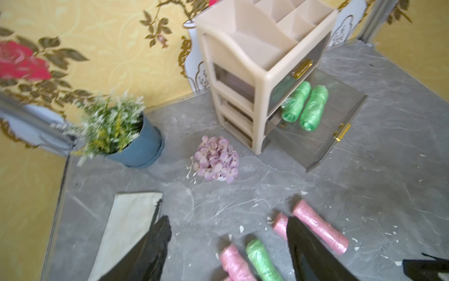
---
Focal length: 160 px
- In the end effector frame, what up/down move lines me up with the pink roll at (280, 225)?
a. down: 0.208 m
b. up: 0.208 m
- a.
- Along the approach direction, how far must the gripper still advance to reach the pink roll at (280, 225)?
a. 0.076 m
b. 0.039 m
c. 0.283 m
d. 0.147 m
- d.
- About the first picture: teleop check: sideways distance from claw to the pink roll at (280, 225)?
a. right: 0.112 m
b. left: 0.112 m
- a.
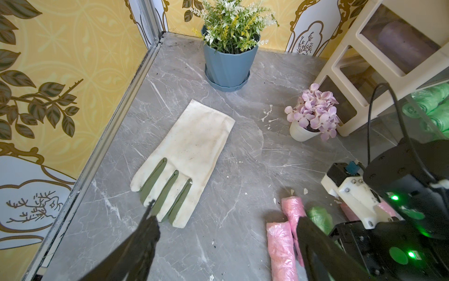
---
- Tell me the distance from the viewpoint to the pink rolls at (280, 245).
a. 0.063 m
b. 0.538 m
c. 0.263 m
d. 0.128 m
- c.
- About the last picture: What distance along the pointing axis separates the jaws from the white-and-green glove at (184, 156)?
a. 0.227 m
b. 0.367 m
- a.
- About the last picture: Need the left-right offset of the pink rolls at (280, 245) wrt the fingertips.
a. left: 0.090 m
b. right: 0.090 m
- b.
